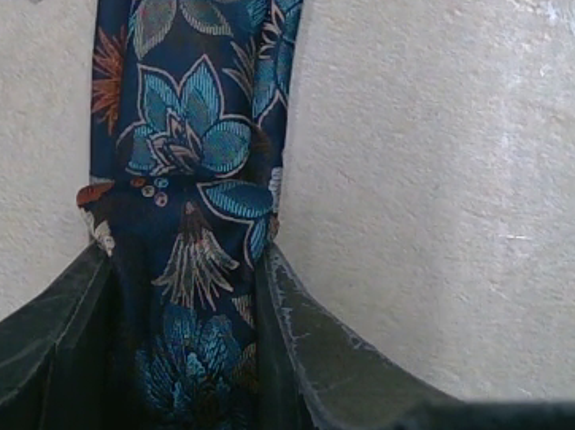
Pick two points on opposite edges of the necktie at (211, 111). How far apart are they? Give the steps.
Physical size ≈ 4.4 cm
Edge pixels: (93, 96), (287, 122)
Size in pixels = √((287 − 93)² + (122 − 96)²) = 196 px
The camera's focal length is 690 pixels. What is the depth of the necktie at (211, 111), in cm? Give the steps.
Depth = focal length × physical size ÷ size in pixels = 690 × 4.4 ÷ 196 = 15.5 cm
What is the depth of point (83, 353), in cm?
8.5
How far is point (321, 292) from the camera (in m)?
0.154
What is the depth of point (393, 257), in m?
0.154
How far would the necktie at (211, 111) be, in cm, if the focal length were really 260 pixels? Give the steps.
Depth = focal length × physical size ÷ size in pixels = 260 × 4.4 ÷ 196 = 5.8 cm
